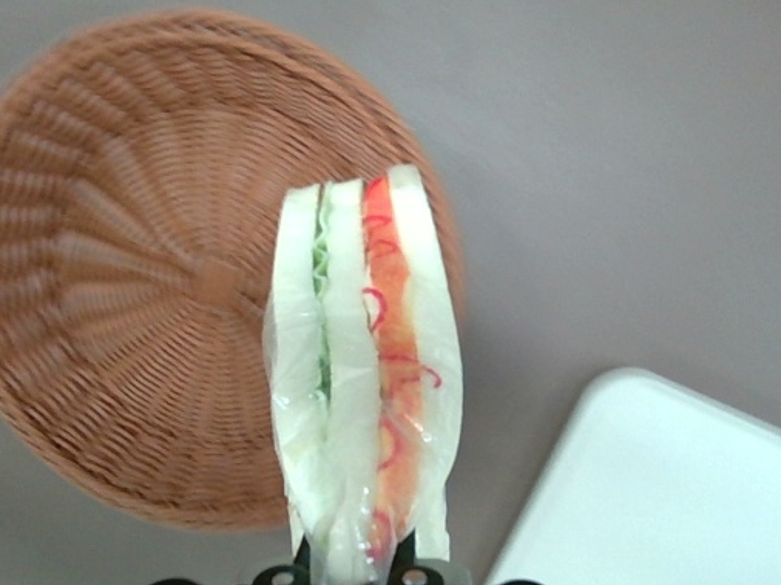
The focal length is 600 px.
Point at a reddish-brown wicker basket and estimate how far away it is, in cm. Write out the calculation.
Pixel: (127, 173)
Edge pixels: (31, 446), (341, 64)
Size in the image = sqrt((341 - 31)^2 + (446 - 64)^2) = 492 px
Actual size ≈ 28.7 cm
Distance from the camera = focal length * actual size / size in the image = 600 * 28.7 / 492 = 35.0 cm
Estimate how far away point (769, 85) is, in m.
0.359
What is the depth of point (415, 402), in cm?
15.4
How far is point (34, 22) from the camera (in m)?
0.360
